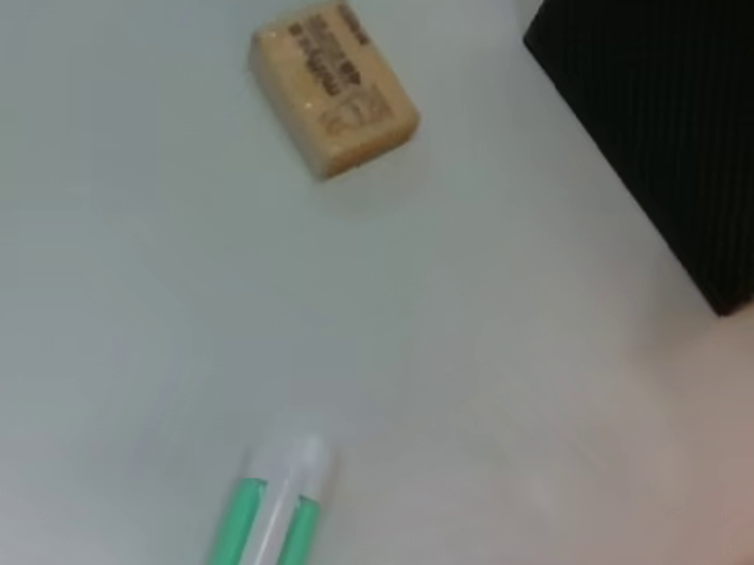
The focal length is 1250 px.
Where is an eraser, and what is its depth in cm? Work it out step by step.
Position in the image: (340, 102)
Edges: (288, 15), (374, 157)
Size in pixels = √((374 − 288)² + (157 − 15)²) = 166 px
Physical size ≈ 3.3 cm
Depth = focal length × physical size / size in pixels = 1250 × 3.3 / 166 = 24.8 cm
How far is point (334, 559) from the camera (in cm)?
22.1
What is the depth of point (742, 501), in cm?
23.2
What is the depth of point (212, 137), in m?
0.254
